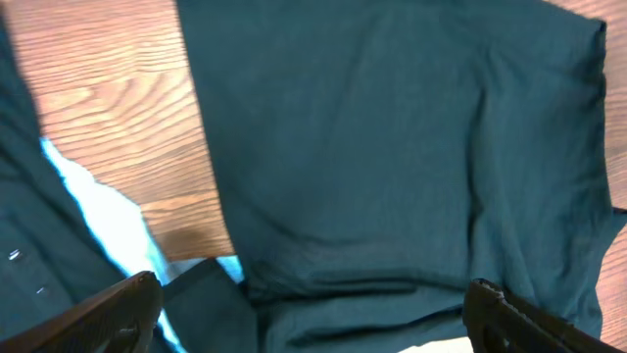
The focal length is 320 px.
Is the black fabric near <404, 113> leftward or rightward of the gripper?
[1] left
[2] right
[2]

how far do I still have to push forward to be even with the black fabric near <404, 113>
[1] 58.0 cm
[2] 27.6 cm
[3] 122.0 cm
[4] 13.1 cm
[2]

